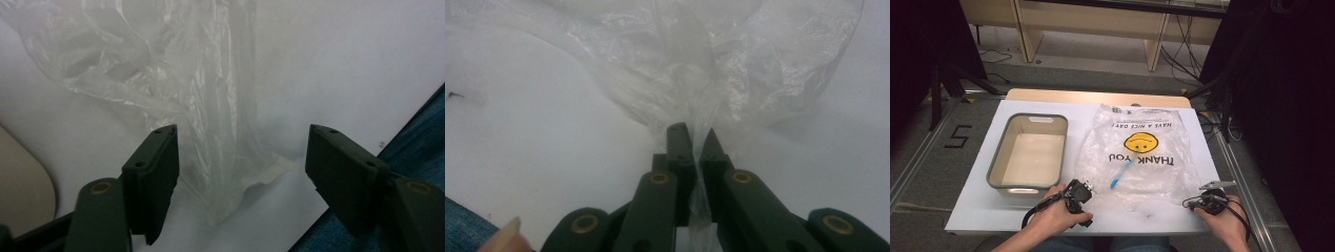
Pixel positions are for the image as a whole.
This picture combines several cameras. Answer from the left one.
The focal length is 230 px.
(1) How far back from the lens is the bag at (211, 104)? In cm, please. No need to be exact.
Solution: It's roughly 12 centimetres from the lens.
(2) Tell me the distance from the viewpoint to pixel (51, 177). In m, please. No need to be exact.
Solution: The depth is 0.12 metres.
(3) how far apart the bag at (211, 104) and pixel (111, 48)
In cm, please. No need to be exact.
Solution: Just about 6 centimetres.
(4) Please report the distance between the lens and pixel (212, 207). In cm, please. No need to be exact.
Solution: Somewhere near 12 centimetres.
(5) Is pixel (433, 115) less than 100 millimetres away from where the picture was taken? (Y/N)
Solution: N
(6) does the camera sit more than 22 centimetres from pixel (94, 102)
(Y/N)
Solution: N
